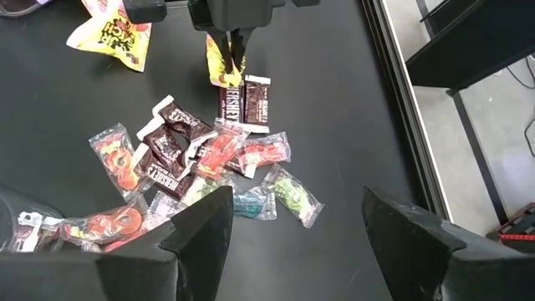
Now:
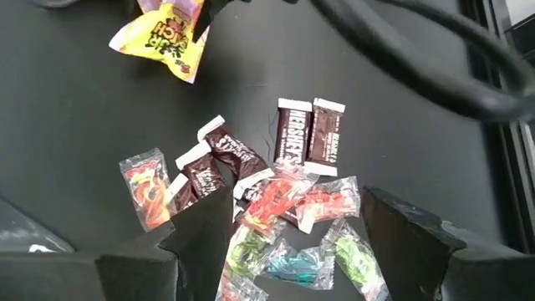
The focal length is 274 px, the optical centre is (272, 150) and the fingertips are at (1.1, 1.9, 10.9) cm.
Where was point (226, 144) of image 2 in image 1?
[177, 115]
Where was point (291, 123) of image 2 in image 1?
[228, 95]
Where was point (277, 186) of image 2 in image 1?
[220, 141]
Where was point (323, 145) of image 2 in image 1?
[256, 110]
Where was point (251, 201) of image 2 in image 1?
[202, 157]
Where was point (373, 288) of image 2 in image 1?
[306, 212]
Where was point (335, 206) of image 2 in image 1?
[269, 154]
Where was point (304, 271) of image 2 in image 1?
[251, 203]
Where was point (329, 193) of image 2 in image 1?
[264, 145]
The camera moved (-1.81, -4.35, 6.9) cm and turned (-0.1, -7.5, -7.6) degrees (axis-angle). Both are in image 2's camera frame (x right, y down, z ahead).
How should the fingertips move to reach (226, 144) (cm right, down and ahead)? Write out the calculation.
In image 1: (177, 115)
Lens distortion: small
With the camera's turn undone = (177, 115) rotated by (0.1, 7.5, 7.6) degrees = (221, 106)
Shift in y = 106 - 144 = -38 px
Pixels from centre = 106 - 150 = -44 px
Depth = (focal length * move down - pixels from centre * move ahead) / shift = (274 * (-4.35) - (-44) * 6.9) / (-38) = (-1191.9 - (-303.6)) / (-38) = -888.3 / (-38) = 23.4 cm
Right of the camera = (x - centre x) * depth / focal length = (226 - 272) * 23.4 / 274 = -3.9 cm
Down from the camera = (y - centre y) * depth / focal length = (144 - 150) * 23.4 / 274 = -0.5 cm
Offset = (right, down, depth) - fingertips = (-3.9, -0.5, 23.4) - (1.1, 1.9, 10.9) = (-5.0, -2.4, 12.5) cm
Would closing now pinch that exact spot? no
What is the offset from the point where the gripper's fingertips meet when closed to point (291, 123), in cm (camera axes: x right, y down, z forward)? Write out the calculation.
In image 1: (228, 95)
Lens distortion: small
With the camera's turn undone = (228, 95) rotated by (0.1, 7.5, 7.6) degrees = (272, 92)
Shift in y = 92 - 123 = -31 px
Pixels from centre = 92 - 150 = -58 px
Depth = (focal length * move down - pixels from centre * move ahead) / shift = (274 * (-4.35) - (-58) * 6.9) / (-31) = (-1191.9 - (-400.2)) / (-31) = -791.7 / (-31) = 25.5 cm
Right of the camera = (x - centre x) * depth / focal length = (291 - 272) * 25.5 / 274 = 1.8 cm
Down from the camera = (y - centre y) * depth / focal length = (123 - 150) * 25.5 / 274 = -2.5 cm
Offset = (right, down, depth) - fingertips = (1.8, -2.5, 25.5) - (1.1, 1.9, 10.9) = (0.7, -4.4, 14.6) cm
Would closing now pinch that exact spot? no
